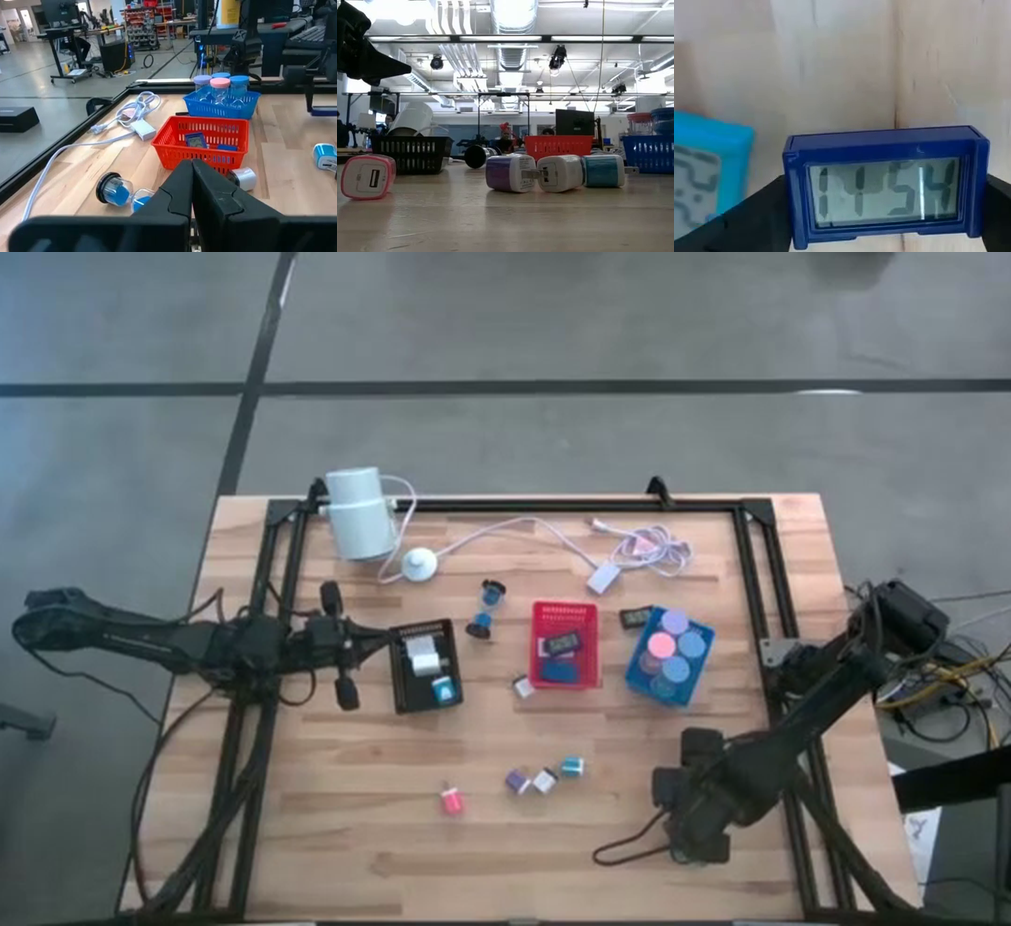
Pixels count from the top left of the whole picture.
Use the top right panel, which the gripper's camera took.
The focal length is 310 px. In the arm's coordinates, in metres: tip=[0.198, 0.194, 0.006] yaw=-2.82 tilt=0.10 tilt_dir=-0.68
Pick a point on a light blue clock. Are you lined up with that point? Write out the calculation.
Light blue clock: pixel (691, 181)
Where the gripper would land: (891, 191)
Gap right in the picture ≈ -0.072 m
Gap up in the picture ≈ 0.001 m
Picture right, in the arm's axes = (cos(yaw), sin(yaw)) = (cos(-2.82), sin(-2.82)) = (-0.949, -0.316)
Picture up, in the arm's axes = (-sin(yaw), cos(yaw)) = (0.316, -0.949)
Move = gap right · picture right + gap up · picture up = -0.072 · (-0.949, -0.316) + 0.001 · (0.316, -0.949) = (0.069, 0.022) m
Target = tip + move = (0.198, 0.194) + (0.069, 0.022) = (0.267, 0.216) m
Distance to move = √(0.069² + 0.022²) = 0.072 m
Lined up (within 0.02 m)? 0.072 ≥ 0.02, so no
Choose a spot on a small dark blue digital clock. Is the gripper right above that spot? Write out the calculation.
Small dark blue digital clock: pixel (885, 187)
Where the gripper would land: (891, 191)
Gap right in the picture ≈ -0.003 m
Gap up in the picture ≈ 0.005 m
Picture right, in the arm's axes = (cos(yaw), sin(yaw)) = (cos(-2.82), sin(-2.82)) = (-0.949, -0.316)
Picture up, in the arm's axes = (-sin(yaw), cos(yaw)) = (0.316, -0.949)
Move = gap right · picture right + gap up · picture up = -0.003 · (-0.949, -0.316) + 0.005 · (0.316, -0.949) = (0.004, -0.004) m
Target = tip + move = (0.198, 0.194) + (0.004, -0.004) = (0.202, 0.190) m
Distance to move = √(0.004² + (-0.004)²) = 0.006 m
Lined up (within 0.02 m)? 0.006 < 0.02, so yes
